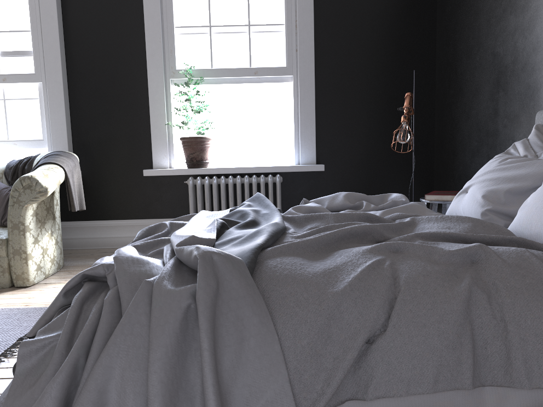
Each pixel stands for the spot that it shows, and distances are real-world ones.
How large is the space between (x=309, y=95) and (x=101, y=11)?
248cm

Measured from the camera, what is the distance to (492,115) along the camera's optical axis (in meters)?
4.23

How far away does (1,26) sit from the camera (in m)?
5.33

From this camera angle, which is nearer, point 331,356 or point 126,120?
point 331,356

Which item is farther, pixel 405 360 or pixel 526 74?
pixel 526 74

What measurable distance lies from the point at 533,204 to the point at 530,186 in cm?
45

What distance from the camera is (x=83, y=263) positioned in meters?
4.90

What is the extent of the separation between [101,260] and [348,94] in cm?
422

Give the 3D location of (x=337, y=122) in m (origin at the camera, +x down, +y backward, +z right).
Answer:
(-0.93, -5.60, 0.76)

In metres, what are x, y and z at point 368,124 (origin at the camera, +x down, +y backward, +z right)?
(-0.91, -5.61, 1.12)

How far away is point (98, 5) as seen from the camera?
213 inches

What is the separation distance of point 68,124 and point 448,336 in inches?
198

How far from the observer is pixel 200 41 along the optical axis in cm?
539

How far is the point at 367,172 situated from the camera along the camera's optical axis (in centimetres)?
567

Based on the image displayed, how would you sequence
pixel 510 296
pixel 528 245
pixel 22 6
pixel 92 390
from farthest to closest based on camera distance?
pixel 22 6 > pixel 528 245 > pixel 510 296 > pixel 92 390

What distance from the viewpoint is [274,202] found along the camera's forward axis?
5684mm

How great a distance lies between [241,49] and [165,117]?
3.70 feet

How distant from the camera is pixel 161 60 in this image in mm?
5354

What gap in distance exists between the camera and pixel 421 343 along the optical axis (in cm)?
150

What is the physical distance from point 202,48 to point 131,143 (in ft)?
4.37

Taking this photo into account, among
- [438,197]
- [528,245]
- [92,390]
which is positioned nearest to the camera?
[92,390]

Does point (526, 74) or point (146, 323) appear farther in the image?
point (526, 74)

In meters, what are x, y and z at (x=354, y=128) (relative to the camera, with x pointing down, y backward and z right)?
(-0.86, -5.61, 0.96)
